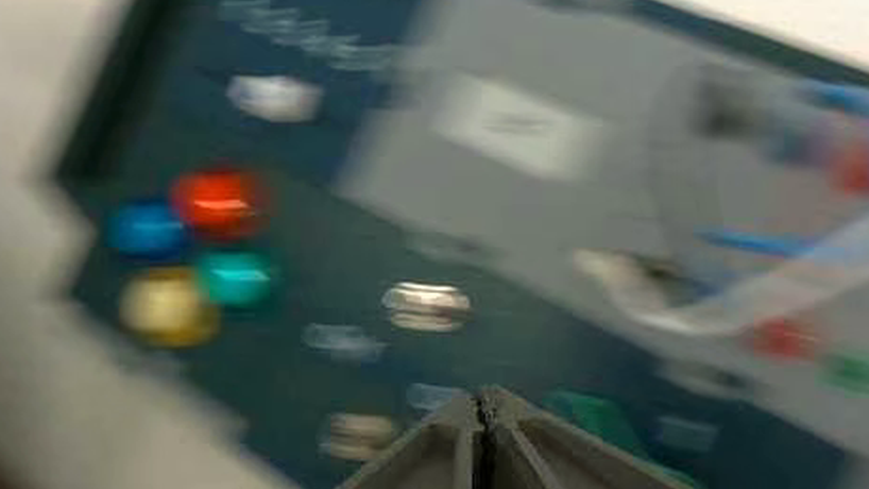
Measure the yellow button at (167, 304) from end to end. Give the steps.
True span ≈ 3.3 cm
Endpoints: (165, 266), (171, 347)
Apparent span = sqrt((171 - 165)^2 + (347 - 266)^2) = 81 px
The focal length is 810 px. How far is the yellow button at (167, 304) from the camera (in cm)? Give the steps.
Distance = focal length * true span / apparent span = 810 * 3.3 / 81 = 33.0 cm
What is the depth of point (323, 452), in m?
0.30
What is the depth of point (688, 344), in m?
0.26
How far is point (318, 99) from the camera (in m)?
0.32
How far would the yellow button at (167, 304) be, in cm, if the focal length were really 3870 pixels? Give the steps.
Distance = focal length * true span / apparent span = 3870 * 3.3 / 81 = 157.7 cm
